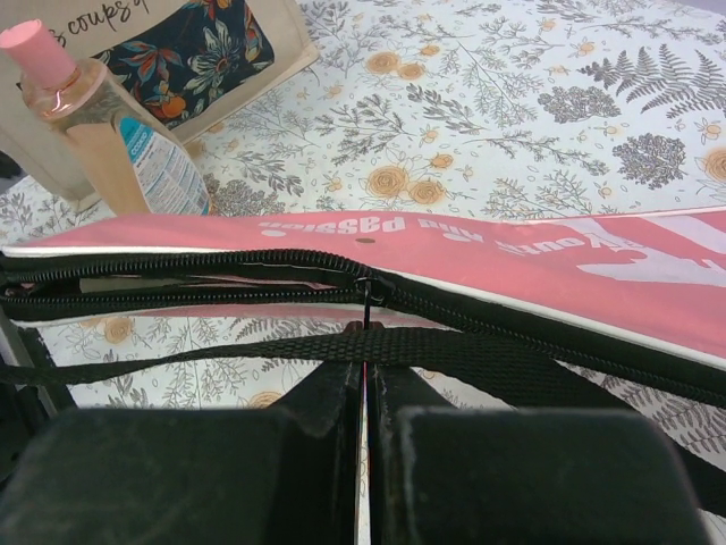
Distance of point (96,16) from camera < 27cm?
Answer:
no
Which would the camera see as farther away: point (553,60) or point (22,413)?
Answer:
point (553,60)
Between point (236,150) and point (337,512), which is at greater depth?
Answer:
point (236,150)
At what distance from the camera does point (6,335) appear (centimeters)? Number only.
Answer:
41.6
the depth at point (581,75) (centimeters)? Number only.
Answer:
44.5
